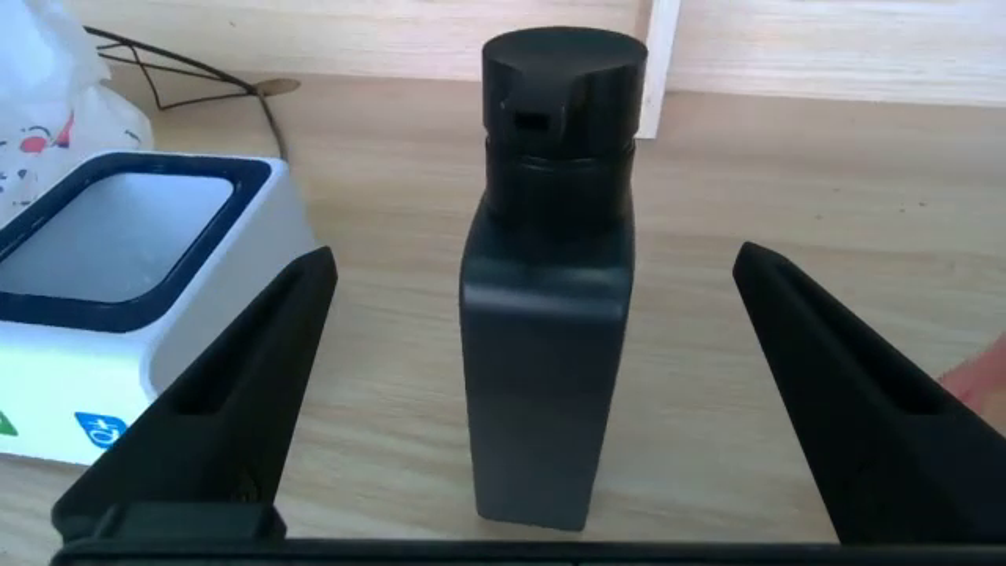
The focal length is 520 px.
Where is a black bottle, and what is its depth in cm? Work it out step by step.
Pixel: (550, 250)
Edge pixels: (463, 267), (630, 284)
Size in the image = √((630 - 463)² + (284 - 267)²) = 168 px
True size ≈ 3.3 cm
Depth = focal length · true size / size in the image = 520 · 3.3 / 168 = 10.2 cm
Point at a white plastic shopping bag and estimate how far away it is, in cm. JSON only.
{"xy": [68, 120], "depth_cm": 28.6}
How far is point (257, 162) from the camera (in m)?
0.218
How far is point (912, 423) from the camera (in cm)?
7.4
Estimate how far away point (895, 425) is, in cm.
7.4
